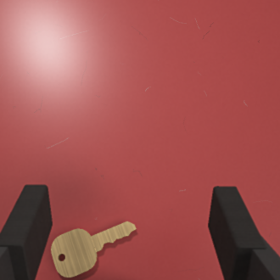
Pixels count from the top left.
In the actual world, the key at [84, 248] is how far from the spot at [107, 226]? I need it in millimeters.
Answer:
~17 millimeters
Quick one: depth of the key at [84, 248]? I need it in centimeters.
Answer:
~17.6 centimeters
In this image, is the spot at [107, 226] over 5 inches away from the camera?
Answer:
yes
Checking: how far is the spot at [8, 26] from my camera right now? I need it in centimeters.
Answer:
~22.9 centimeters
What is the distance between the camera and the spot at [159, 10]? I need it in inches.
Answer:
~9.4 inches
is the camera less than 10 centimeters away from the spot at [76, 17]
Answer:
no
